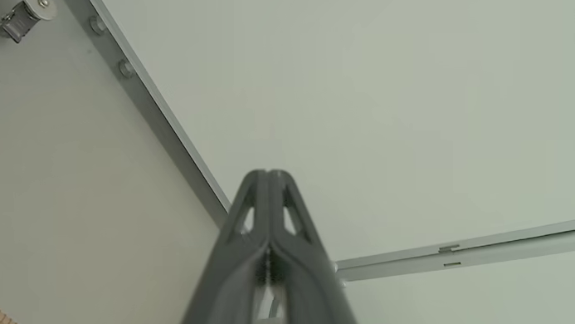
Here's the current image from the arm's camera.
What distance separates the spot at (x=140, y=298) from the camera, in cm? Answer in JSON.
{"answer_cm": 69.0}
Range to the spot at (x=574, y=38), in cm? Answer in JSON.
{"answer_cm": 62.6}
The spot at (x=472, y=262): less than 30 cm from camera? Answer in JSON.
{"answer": false}
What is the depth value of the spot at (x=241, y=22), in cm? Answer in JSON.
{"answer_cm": 70.0}
